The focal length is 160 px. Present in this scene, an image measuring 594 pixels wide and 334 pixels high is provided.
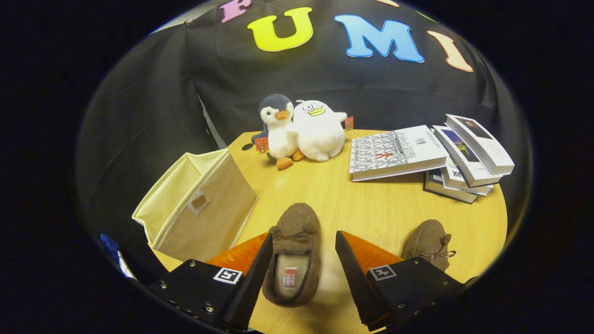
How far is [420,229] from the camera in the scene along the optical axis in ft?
0.617

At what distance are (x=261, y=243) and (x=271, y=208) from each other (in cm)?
26.2

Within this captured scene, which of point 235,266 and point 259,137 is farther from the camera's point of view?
point 259,137

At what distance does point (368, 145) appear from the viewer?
1.343 ft

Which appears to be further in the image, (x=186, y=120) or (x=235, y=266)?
(x=186, y=120)

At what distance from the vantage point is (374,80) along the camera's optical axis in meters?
0.488

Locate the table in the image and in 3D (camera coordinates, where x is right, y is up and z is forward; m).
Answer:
(375, 210), at (0.170, -0.107, 0.299)

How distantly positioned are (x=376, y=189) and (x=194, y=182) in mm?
489

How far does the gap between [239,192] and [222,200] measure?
5.6 cm

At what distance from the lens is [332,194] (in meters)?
0.365

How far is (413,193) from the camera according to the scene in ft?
0.970

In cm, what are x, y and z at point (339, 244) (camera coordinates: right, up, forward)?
(4.0, -8.5, 12.8)

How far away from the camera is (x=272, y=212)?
1.186 ft

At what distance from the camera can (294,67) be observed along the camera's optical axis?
1.828 ft

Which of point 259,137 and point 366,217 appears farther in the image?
point 259,137

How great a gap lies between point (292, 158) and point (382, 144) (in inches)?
11.09

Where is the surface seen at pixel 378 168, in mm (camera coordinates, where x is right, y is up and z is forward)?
(185, -3, 322)

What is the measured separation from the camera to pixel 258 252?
101 millimetres
